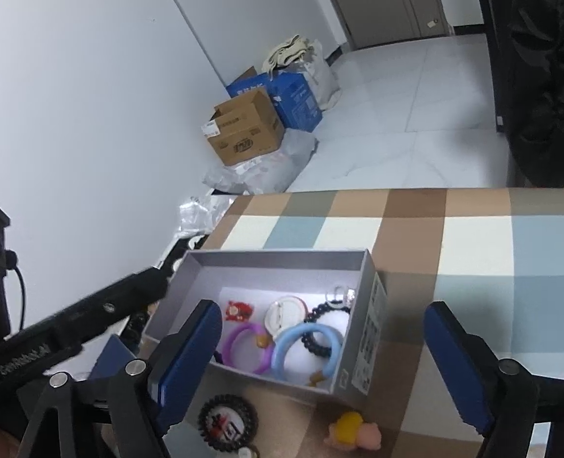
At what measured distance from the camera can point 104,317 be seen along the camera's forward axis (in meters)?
0.122

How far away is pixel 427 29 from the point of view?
1724 millimetres

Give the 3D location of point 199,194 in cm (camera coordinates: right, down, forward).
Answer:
(-35.1, -14.0, 123.3)

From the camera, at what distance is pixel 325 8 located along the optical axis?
6.335ft

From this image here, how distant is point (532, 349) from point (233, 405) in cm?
22.7

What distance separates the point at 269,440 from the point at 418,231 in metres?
0.217

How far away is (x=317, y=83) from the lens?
141.1 cm

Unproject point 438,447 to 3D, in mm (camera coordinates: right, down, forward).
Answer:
(89, 136, 130)

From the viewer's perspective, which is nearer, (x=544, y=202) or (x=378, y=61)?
(x=544, y=202)

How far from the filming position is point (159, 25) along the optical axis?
3.157ft

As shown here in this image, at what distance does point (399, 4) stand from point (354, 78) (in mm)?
829

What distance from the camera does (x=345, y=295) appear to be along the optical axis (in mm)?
231

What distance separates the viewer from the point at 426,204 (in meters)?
0.268

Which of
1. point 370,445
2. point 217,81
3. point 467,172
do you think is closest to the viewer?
point 370,445

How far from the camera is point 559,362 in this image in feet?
0.382

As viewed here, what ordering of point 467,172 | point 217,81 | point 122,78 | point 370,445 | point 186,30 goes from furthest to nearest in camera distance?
point 217,81
point 186,30
point 122,78
point 467,172
point 370,445

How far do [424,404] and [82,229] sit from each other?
1.044m

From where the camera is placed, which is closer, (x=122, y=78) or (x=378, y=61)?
(x=122, y=78)

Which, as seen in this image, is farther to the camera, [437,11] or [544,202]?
[437,11]

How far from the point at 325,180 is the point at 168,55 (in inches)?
32.93

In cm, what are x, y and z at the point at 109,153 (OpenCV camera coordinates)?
(-61.3, -25.5, 91.3)

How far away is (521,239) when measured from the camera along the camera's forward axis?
18.9 centimetres

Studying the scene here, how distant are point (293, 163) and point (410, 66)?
1.076 meters
